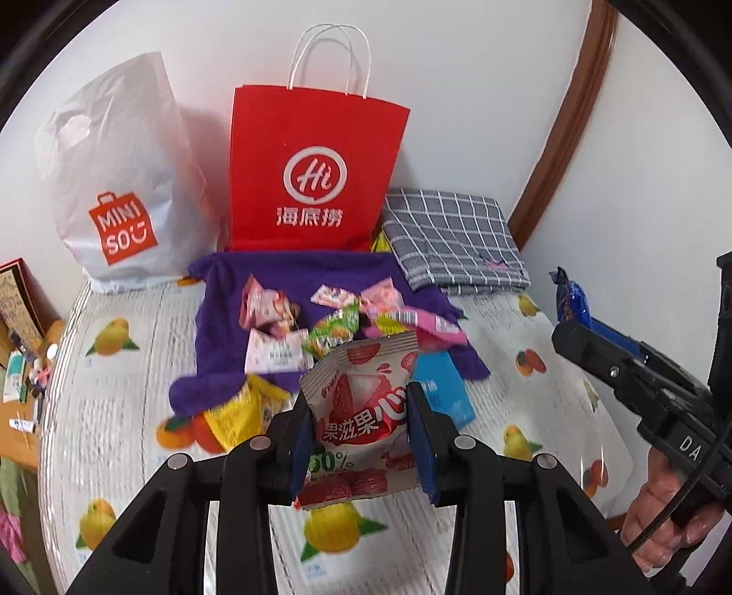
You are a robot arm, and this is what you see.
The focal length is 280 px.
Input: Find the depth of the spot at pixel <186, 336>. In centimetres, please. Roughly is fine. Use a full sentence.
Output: The spot at pixel <186, 336> appears at a camera distance of 30 cm.
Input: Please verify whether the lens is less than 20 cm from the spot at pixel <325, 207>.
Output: No.
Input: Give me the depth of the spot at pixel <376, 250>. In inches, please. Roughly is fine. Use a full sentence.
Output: The camera is separated from the spot at pixel <376, 250> by 19 in.
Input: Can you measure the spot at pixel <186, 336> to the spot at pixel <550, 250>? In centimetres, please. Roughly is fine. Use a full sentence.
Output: The straight-line distance between the spot at pixel <186, 336> and the spot at pixel <550, 250> is 81 cm.
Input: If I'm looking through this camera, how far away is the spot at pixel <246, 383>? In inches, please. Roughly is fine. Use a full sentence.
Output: Looking through the camera, the spot at pixel <246, 383> is about 9 in away.
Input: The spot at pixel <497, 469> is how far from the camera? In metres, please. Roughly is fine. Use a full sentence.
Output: The z-distance from the camera to the spot at pixel <497, 469> is 0.06 m.
